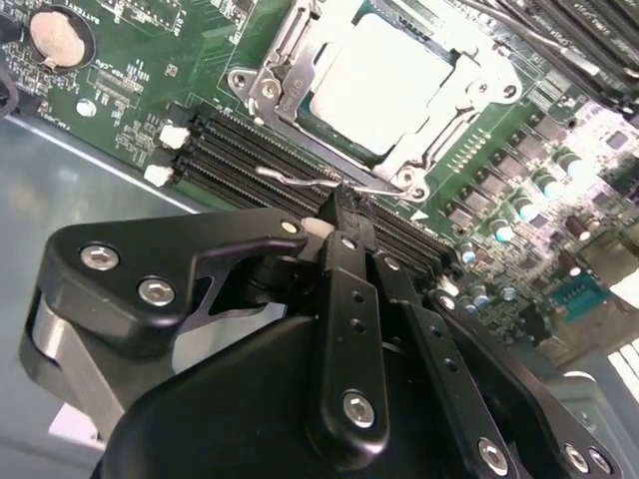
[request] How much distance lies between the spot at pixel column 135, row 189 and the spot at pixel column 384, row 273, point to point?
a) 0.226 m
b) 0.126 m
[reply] b) 0.126 m
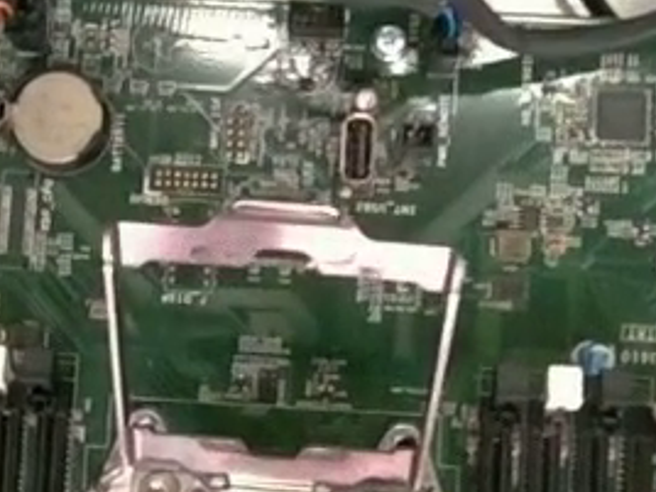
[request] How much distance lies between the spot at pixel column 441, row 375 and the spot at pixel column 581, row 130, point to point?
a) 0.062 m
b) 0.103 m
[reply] a) 0.062 m
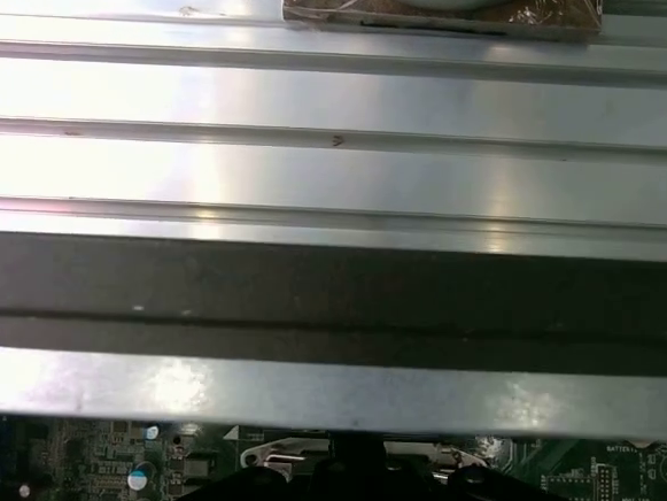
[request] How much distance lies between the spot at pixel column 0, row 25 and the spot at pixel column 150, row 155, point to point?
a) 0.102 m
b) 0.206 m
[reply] a) 0.102 m
